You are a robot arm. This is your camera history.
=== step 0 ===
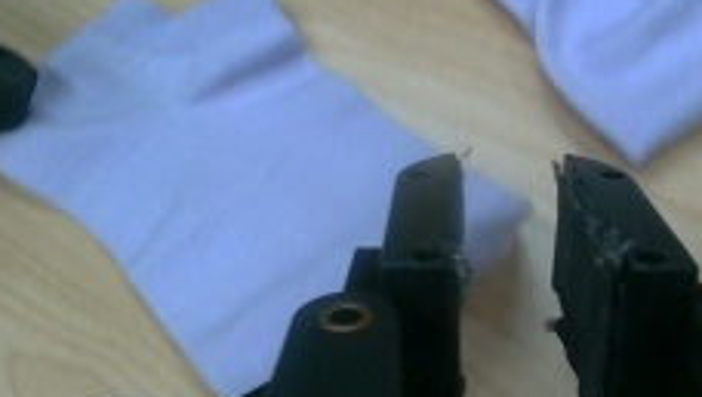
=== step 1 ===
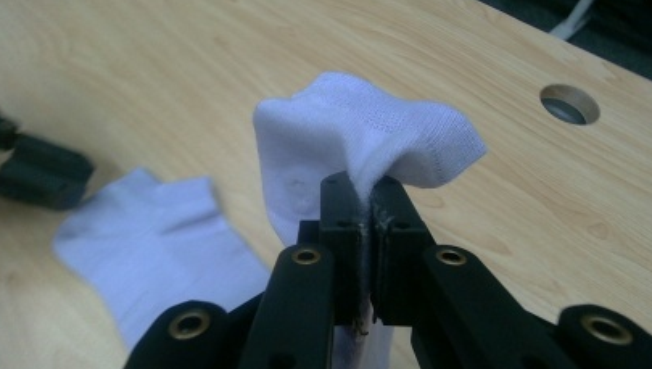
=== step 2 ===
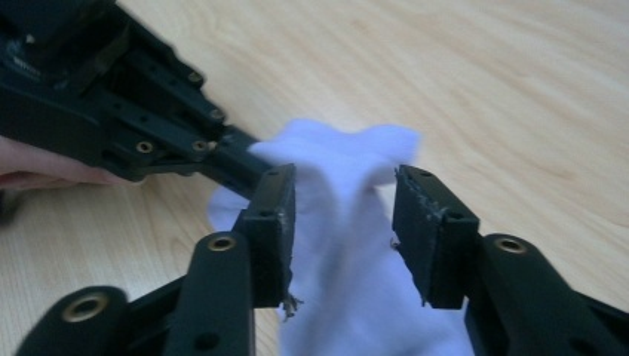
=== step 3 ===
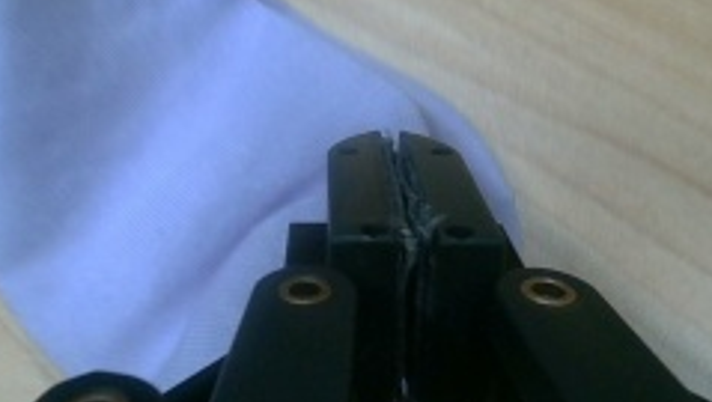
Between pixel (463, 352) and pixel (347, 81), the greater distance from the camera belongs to pixel (347, 81).
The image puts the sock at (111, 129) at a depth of 144 millimeters.
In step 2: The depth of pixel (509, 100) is 243 millimeters.
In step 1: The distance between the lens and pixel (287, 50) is 325 millimeters.
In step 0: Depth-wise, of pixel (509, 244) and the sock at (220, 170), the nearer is pixel (509, 244).
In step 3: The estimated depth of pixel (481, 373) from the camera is 79 millimeters.
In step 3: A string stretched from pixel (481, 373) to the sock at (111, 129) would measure 103 millimeters.
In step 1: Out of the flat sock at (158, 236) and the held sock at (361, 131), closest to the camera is the held sock.
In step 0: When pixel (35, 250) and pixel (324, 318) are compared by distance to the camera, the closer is pixel (324, 318).
